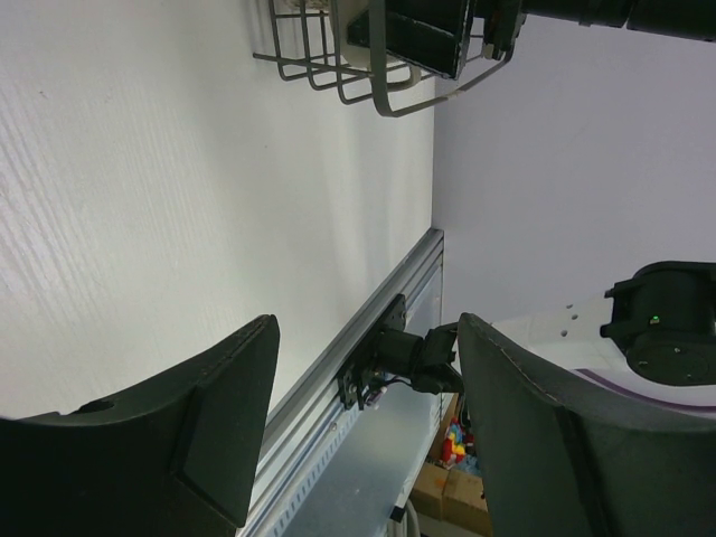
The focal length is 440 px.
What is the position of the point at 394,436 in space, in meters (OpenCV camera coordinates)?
(0.059, 0.322, 0.838)

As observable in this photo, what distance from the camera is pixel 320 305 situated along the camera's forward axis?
483mm

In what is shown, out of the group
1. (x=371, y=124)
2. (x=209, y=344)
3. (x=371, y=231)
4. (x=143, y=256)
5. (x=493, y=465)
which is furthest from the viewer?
(x=371, y=231)

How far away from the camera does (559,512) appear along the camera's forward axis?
0.071 m

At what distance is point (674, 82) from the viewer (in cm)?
57.7

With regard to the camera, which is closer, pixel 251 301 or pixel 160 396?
pixel 160 396

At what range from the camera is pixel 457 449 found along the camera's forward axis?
397.7 centimetres

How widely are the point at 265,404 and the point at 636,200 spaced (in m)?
0.711

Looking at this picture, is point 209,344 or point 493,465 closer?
point 493,465

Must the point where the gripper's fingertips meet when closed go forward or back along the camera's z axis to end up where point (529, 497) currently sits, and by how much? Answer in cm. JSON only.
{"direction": "back", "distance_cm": 6.7}

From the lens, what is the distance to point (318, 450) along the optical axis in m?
0.539

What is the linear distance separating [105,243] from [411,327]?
0.590m

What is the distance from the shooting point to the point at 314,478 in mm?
547

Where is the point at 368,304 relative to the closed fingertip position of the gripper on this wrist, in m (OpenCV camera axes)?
(0.006, 0.031, 0.462)

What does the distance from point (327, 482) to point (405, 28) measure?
54.8 cm

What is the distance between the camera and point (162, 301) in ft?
0.942

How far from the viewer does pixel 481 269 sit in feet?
2.784

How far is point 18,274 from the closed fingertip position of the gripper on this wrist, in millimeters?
176

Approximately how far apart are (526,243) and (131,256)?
0.677 metres

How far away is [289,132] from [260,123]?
0.128ft

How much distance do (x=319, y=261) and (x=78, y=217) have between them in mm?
256

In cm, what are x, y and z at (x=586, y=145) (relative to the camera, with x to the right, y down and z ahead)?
(34.0, -18.8, 66.1)

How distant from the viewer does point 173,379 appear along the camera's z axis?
90 millimetres

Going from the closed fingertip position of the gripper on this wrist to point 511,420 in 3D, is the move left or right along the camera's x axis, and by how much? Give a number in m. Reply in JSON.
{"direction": "right", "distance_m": 0.030}

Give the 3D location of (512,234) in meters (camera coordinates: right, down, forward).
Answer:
(0.268, -0.063, 0.785)

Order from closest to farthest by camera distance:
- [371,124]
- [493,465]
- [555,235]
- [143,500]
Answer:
1. [143,500]
2. [493,465]
3. [371,124]
4. [555,235]

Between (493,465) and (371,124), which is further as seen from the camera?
(371,124)
